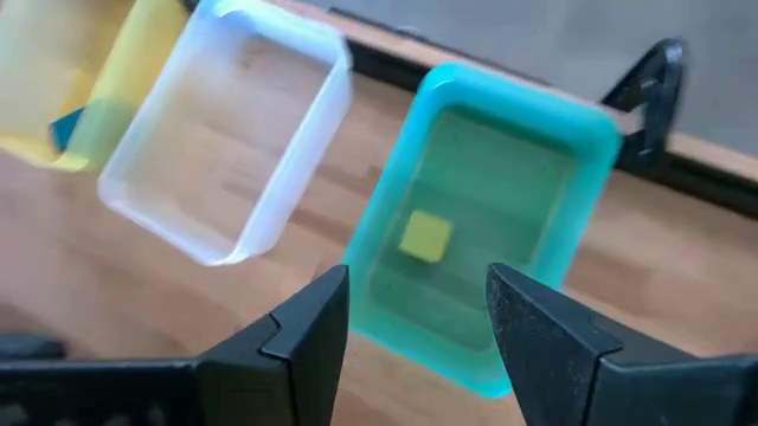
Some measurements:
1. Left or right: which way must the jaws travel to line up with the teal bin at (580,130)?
Right
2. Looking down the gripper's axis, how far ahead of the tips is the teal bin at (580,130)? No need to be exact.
0.17 metres
